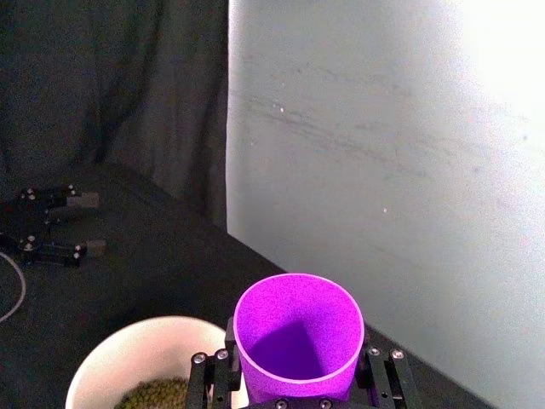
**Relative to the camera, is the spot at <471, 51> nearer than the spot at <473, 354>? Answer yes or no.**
Yes

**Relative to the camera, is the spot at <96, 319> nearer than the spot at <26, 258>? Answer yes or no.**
No

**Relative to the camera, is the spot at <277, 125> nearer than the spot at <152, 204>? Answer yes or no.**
No

